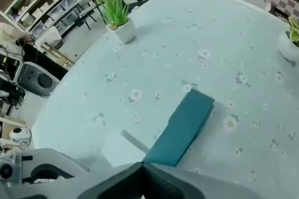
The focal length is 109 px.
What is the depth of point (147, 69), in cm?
19.4
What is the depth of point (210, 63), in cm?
16.2
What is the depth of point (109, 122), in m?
0.183
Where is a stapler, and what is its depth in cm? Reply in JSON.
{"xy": [183, 127], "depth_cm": 10.7}
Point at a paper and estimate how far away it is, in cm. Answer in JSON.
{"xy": [116, 148], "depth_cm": 16.3}
